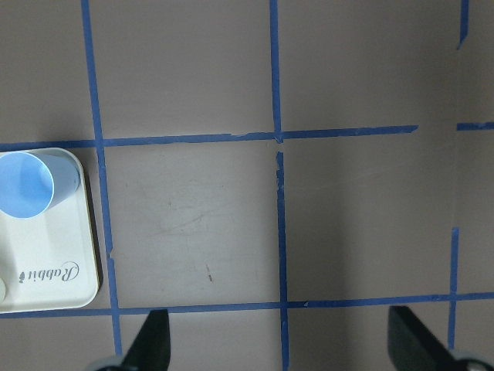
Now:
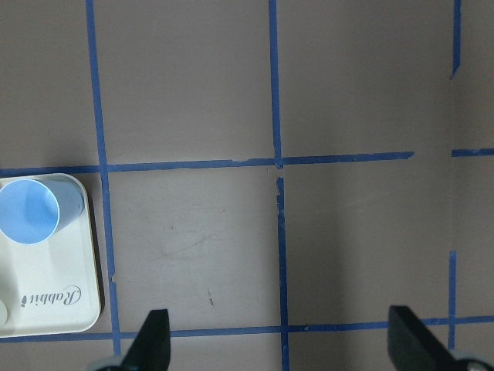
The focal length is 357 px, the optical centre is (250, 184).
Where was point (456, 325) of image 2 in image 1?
[457, 302]
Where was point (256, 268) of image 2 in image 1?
[255, 244]
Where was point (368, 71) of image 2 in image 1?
[372, 41]
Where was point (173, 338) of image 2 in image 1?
[171, 315]
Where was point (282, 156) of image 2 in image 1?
[282, 130]
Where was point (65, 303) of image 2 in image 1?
[63, 279]
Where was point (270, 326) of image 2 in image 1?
[269, 302]
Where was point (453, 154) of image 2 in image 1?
[458, 128]
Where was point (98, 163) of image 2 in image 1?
[94, 137]
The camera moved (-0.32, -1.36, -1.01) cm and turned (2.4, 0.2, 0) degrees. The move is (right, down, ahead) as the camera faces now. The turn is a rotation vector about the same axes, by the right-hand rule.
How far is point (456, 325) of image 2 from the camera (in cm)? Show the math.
In image 1: (457, 302)
Lens distortion: small
Corrected for the turn = (457, 302) rotated by (-2.4, -0.2, 0) degrees = (458, 319)
Shift in y = 319 - 325 = -6 px, too small to triangulate
Estimated depth ≈ 51.7 cm
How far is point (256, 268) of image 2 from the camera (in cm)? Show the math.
In image 1: (255, 244)
Lens distortion: small
Corrected for the turn = (255, 244) rotated by (-2.4, -0.2, 0) degrees = (254, 259)
Shift in y = 259 - 268 = -9 px, too small to triangulate
Estimated depth ≈ 50.7 cm
